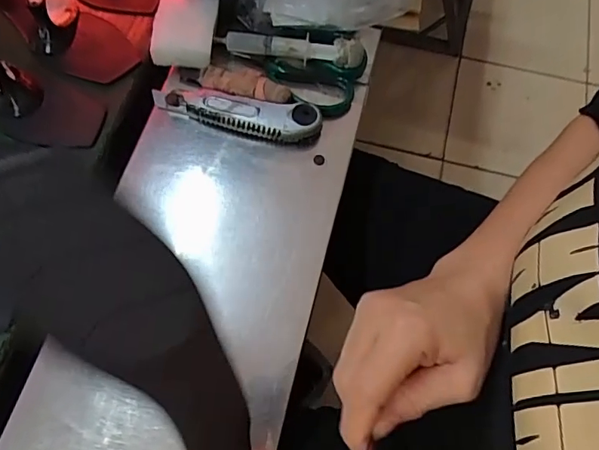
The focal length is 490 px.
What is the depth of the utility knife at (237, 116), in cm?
45.6
